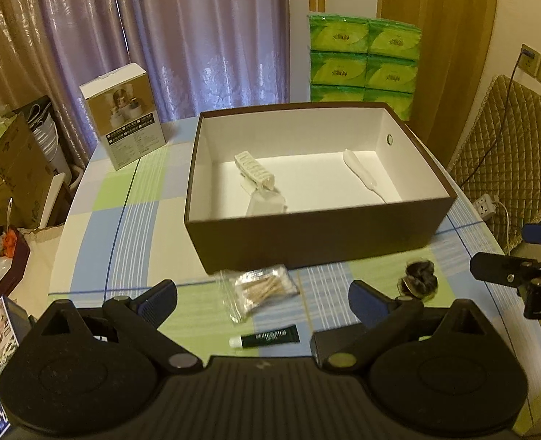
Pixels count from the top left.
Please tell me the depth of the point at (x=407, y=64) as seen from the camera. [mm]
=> 490 mm
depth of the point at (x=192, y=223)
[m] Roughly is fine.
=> 0.27 m
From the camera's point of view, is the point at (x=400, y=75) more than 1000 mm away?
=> no
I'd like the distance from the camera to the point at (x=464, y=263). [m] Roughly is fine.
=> 0.36 m
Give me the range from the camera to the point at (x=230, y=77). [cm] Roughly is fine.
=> 132 cm
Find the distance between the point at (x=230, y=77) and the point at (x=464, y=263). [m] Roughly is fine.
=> 1.38 m
